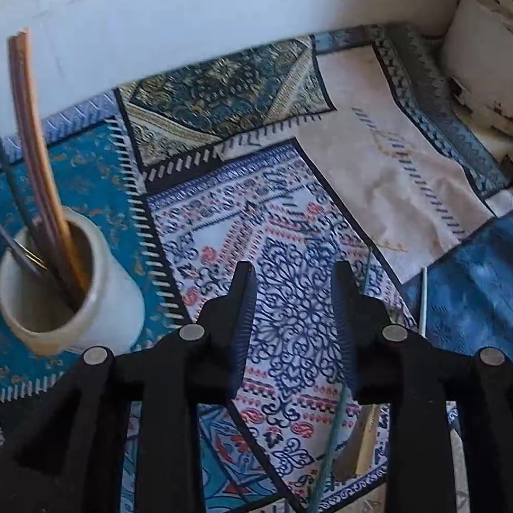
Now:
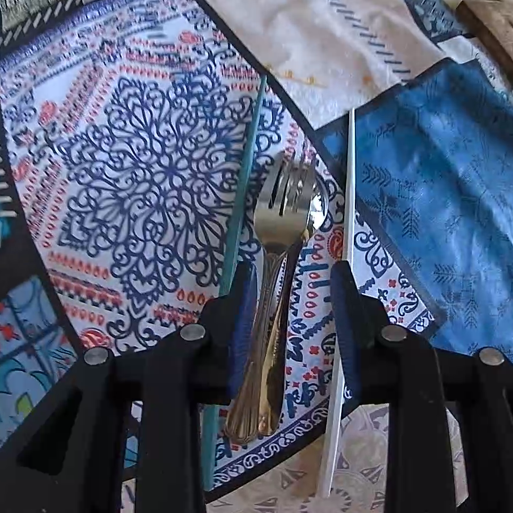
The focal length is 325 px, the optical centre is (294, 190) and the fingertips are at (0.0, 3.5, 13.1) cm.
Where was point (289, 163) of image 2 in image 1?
[386, 307]
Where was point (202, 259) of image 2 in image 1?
[331, 367]
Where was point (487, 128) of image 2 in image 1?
out of view
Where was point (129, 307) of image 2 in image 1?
[279, 395]
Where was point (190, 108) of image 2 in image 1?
[321, 267]
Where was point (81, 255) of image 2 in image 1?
[246, 362]
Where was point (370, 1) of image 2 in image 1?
[438, 170]
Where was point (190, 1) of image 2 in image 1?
[310, 174]
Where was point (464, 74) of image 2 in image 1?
[503, 227]
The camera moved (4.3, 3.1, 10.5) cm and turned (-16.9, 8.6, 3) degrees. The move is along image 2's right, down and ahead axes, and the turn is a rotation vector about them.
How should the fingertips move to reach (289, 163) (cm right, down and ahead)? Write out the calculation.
Same point in image 1: (386, 307)
Lens distortion: too large to triangulate
Depth ≈ 17.0 cm
Right of the camera = (x − centre x) × depth / focal length = (289 − 294) × 17.0 / 325 = -0.3 cm
Down from the camera = (y − centre y) × depth / focal length = (163 − 190) × 17.0 / 325 = -1.4 cm
Offset = (right, down, depth) − fingertips = (-0.3, -1.4, 17.0) − (0.0, 3.5, 13.1) = (-0.3, -4.9, 3.9) cm
Would closing now pinch that exact spot? no
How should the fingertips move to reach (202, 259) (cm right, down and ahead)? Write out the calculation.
Same point in image 1: (331, 367)
Lens distortion: too large to triangulate
Depth ≈ 15.5 cm
Right of the camera ≈ -4.6 cm
Down from the camera ≈ 3.5 cm
Offset = (right, down, depth) − fingertips = (-4.6, 3.5, 15.5) − (0.0, 3.5, 13.1) = (-4.6, 0.0, 2.4) cm
Would closing now pinch that exact spot? no
